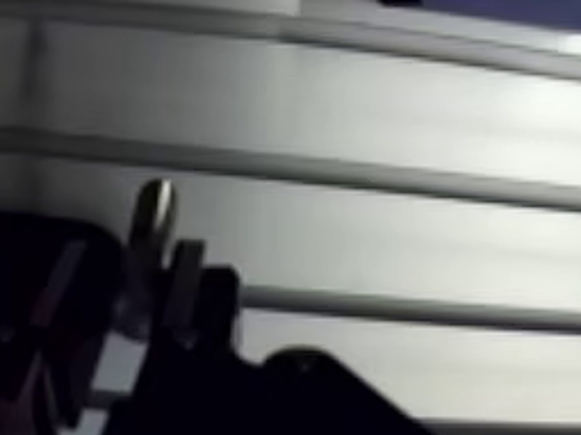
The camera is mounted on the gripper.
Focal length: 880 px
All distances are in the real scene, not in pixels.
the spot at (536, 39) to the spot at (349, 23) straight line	0.07 m
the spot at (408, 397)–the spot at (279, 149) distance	0.11 m
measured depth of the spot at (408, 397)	0.34 m
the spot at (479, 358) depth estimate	0.34 m
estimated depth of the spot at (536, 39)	0.31 m
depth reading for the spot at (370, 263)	0.33 m
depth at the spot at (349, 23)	0.31 m
